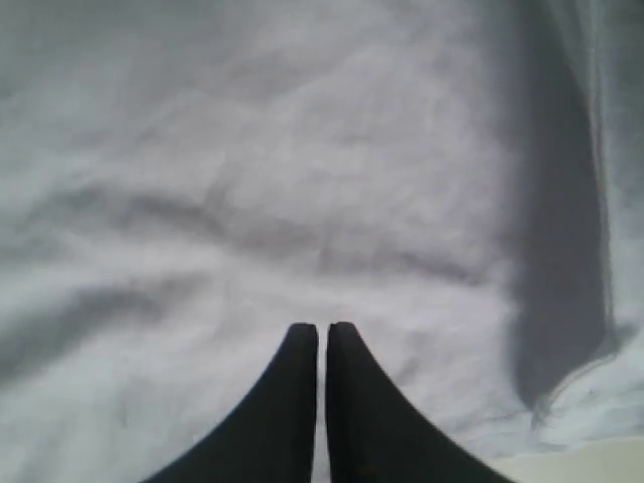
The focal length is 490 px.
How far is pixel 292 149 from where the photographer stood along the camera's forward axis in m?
0.169

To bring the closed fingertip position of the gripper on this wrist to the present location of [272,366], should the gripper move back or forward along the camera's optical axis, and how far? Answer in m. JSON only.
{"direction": "back", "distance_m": 0.027}

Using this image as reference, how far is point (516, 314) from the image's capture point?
0.624 feet

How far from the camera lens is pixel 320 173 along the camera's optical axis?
0.172m

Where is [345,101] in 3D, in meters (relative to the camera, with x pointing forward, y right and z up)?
(0.167, 0.008, 0.040)

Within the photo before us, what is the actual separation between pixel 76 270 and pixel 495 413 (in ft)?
0.549

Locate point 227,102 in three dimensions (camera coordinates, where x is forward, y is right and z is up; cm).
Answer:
(16.4, -3.1, 3.9)

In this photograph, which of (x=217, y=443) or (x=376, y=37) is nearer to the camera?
(x=217, y=443)

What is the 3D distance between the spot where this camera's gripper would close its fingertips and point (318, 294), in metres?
0.062

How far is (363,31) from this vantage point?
16.3 centimetres

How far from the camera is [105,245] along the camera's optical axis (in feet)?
0.559

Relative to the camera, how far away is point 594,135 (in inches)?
7.00

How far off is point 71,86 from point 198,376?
0.356 ft

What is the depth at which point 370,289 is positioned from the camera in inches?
7.20

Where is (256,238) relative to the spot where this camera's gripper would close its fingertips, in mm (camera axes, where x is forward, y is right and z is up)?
(54, -22, 26)

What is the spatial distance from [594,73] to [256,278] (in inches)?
5.44

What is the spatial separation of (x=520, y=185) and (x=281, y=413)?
0.434ft

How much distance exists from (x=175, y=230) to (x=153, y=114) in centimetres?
3.9

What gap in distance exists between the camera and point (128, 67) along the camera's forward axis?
0.160m

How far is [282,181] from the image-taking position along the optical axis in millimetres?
171

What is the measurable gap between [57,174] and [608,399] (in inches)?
8.88

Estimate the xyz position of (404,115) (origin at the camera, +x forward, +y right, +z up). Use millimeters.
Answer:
(169, 28, 36)

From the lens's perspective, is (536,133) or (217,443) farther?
(536,133)

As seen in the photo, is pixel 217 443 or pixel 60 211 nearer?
pixel 217 443

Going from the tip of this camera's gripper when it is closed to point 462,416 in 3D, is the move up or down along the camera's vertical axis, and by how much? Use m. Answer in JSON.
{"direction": "down", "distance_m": 0.046}
